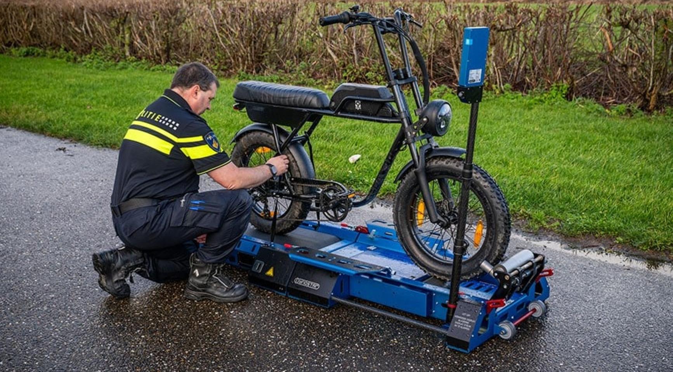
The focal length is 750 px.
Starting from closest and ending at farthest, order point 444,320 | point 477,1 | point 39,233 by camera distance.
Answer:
point 444,320 → point 39,233 → point 477,1

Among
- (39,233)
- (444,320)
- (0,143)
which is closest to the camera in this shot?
(444,320)

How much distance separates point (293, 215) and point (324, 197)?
1.37 ft

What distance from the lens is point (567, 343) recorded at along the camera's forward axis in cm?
421

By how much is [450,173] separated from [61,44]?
13929mm

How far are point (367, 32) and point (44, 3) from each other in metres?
8.77

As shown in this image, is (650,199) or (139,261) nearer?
(139,261)

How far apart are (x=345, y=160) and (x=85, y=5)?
10.0 metres

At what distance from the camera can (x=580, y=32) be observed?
9.91 meters

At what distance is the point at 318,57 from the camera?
12141 millimetres

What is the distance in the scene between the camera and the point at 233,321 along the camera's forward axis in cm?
446

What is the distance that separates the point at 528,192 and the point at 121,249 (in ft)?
11.8

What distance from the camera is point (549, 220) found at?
20.0 ft

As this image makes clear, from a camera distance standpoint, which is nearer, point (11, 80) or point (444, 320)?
point (444, 320)

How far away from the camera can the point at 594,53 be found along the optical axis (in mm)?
10047

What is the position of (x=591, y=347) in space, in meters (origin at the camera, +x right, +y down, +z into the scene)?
(1.42, 0.90, 4.16)

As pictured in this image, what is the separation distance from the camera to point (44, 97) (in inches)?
447

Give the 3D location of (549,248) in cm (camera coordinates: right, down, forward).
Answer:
(161, 47, 563)

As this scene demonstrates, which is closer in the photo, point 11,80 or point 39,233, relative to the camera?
point 39,233

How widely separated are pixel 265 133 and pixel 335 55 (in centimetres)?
652

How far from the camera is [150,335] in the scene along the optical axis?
4.27 m

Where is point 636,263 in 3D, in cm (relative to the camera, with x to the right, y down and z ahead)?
(214, 55, 534)

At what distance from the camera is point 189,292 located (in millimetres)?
4746
